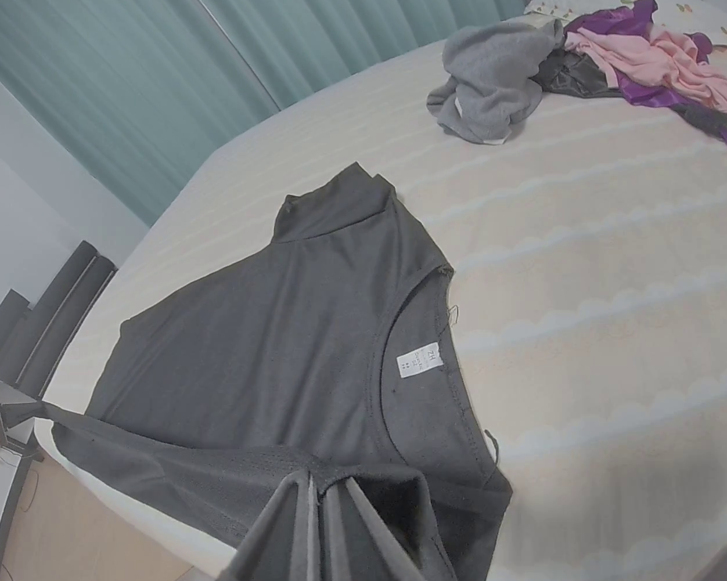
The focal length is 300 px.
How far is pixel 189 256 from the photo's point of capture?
558 millimetres

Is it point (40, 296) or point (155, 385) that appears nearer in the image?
point (155, 385)

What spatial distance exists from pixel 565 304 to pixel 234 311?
1.118ft

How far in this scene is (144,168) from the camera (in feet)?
6.07

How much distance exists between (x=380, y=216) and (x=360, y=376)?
19.3 cm

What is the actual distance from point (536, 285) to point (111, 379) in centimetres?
60.9

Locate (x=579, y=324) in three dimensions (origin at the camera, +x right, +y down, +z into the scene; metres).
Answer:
(0.152, 0.020, 0.191)

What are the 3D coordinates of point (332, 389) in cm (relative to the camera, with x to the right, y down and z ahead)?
(-2.3, 7.8, 22.8)

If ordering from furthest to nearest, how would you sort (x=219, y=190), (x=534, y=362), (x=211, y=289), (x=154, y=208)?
1. (x=154, y=208)
2. (x=219, y=190)
3. (x=211, y=289)
4. (x=534, y=362)

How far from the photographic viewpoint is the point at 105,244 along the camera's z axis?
1.90m

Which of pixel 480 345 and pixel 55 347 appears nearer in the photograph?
pixel 480 345

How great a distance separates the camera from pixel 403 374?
0.22 meters

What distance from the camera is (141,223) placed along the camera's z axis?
2.24 m

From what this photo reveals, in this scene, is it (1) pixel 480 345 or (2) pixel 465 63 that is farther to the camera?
(2) pixel 465 63

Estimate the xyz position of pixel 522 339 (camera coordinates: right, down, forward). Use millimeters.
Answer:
(113, 32, 203)

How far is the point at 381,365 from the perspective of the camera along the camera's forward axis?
229 millimetres

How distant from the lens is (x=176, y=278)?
20.55 inches

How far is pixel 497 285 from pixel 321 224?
0.750 feet

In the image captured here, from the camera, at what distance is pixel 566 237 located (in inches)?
9.36

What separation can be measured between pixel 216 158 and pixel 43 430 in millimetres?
1260

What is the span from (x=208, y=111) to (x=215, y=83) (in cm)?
18.6

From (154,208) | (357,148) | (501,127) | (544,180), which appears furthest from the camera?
(154,208)

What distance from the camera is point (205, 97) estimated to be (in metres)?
1.46
